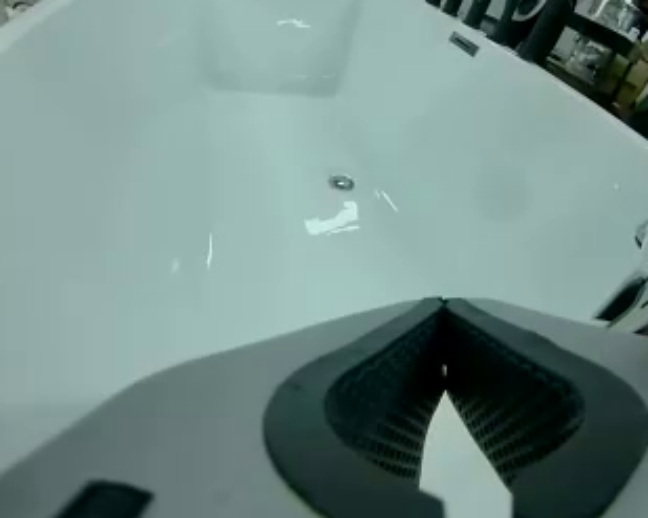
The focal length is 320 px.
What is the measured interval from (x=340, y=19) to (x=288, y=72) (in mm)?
273

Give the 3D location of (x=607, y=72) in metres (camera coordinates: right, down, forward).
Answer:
(2.421, -1.515, 1.686)

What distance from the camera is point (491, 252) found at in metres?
0.55

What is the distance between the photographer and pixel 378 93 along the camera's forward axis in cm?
84.0

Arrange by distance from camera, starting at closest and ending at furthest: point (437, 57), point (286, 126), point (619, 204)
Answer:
point (619, 204)
point (437, 57)
point (286, 126)

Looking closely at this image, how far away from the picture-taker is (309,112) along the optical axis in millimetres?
980

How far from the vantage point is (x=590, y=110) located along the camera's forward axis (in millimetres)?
321

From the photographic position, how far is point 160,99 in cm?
85.4

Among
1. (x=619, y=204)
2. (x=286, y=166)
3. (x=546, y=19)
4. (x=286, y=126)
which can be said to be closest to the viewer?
(x=619, y=204)

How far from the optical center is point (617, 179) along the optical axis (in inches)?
12.21

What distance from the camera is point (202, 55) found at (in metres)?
0.91

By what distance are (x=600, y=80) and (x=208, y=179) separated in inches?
122.61

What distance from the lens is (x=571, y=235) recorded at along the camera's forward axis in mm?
397

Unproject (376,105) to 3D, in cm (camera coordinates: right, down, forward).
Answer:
(13.5, -44.2, 85.5)

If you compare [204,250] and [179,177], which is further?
[179,177]

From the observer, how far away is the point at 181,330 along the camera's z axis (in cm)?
52.1

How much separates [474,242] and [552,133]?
26.2 centimetres

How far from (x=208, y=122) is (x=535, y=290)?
888mm

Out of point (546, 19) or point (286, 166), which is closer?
point (546, 19)

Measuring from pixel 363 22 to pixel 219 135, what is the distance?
0.63m

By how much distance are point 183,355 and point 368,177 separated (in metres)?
0.58

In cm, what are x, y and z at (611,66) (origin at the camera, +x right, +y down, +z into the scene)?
(243.0, -155.2, 162.4)

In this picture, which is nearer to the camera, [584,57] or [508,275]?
[508,275]
